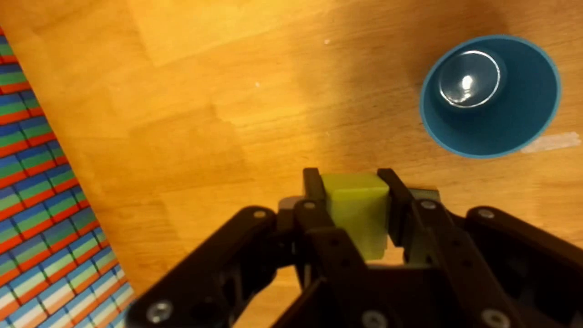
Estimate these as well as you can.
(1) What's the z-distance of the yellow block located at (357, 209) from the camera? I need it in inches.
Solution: Roughly 5.7 inches
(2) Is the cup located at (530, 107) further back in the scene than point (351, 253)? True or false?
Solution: True
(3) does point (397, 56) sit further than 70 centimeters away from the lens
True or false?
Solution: False
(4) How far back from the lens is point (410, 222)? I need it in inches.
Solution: Roughly 5.0 inches
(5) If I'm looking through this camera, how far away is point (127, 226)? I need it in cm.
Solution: Roughly 54.5 centimeters
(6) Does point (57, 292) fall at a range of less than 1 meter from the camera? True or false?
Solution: True
